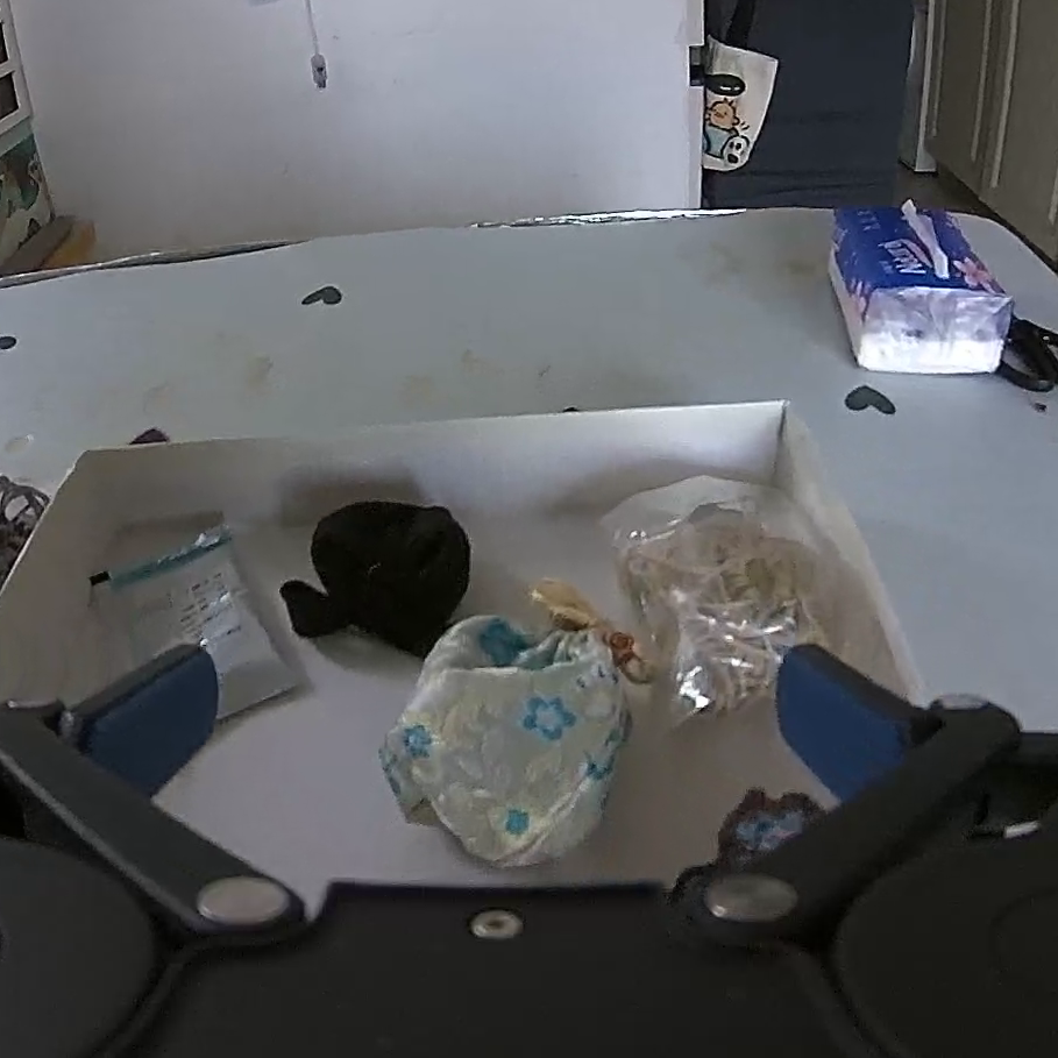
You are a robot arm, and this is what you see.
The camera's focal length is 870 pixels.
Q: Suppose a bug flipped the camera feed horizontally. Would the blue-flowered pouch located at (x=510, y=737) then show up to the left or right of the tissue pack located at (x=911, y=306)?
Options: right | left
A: right
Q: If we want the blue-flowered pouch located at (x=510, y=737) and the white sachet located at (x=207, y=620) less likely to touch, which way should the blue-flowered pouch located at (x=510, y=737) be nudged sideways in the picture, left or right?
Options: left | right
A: right
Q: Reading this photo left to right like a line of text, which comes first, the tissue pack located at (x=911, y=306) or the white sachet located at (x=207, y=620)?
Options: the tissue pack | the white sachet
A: the white sachet
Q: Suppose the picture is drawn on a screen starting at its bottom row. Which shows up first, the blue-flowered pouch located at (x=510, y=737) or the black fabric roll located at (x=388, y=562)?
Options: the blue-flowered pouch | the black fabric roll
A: the blue-flowered pouch
